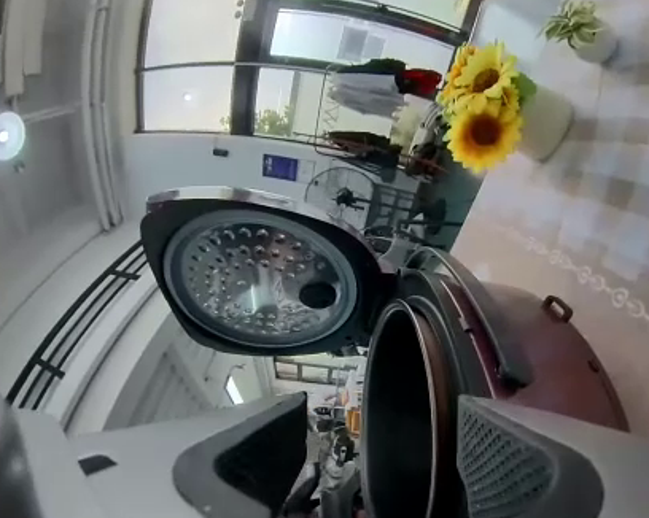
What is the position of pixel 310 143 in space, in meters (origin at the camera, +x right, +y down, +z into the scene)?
(-0.206, -1.439, 2.952)

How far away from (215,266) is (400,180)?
293.7 centimetres

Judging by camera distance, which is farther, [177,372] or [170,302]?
[177,372]

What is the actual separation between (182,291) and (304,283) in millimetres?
153

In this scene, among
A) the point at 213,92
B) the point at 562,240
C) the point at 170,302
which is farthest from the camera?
the point at 213,92

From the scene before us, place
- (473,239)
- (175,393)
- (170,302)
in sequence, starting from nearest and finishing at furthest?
(170,302) → (473,239) → (175,393)

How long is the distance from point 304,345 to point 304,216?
0.218 m

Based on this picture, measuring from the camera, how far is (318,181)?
121.03 inches

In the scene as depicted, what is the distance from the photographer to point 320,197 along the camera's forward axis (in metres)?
3.184

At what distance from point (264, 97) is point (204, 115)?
89.2 centimetres

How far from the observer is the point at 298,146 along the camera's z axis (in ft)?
9.571

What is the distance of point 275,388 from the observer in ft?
19.550

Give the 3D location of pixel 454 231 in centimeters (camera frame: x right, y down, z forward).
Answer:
(112.3, -26.7, 191.0)

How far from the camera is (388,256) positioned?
1611 millimetres

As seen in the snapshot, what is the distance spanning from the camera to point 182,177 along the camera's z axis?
332.9cm

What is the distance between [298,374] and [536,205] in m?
6.632

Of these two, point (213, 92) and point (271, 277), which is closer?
point (271, 277)

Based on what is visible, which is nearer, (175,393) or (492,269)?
(492,269)

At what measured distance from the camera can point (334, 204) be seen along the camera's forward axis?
3194mm

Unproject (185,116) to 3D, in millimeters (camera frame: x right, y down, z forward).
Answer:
(-2011, -1978, 3076)

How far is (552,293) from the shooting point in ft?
0.635

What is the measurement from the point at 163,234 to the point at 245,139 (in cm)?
323.3

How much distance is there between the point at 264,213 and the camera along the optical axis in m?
0.222
